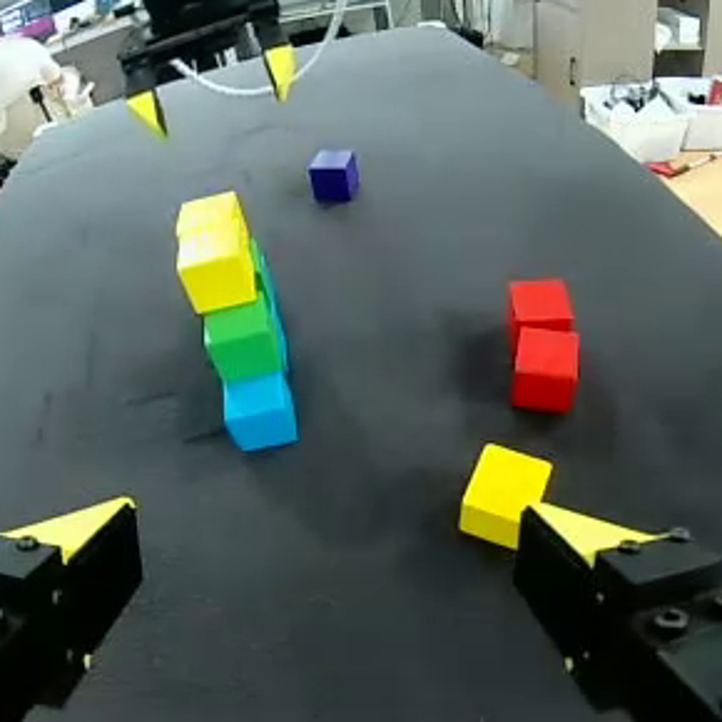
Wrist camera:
Question: Tap the yellow cube at x=509, y=481 on its side farthest from the purple cube at x=332, y=170. Does it scoot left or right as the camera sees it?
Answer: Left.

Question: Turning the picture a quarter turn clockwise, is the red cube at x=546, y=354 then above or below the green cube at x=242, y=337?
Answer: Below.

Question: After a 180-degree roll of the camera about its lens axis, is the green cube at x=242, y=337 pictured to the left or right of the red cube at x=546, y=354?
Answer: Right.

Question: If this image were projected onto a see-through screen, is the yellow cube at x=509, y=481 on the left or right for viewers on the projector's side?
Answer: Right.

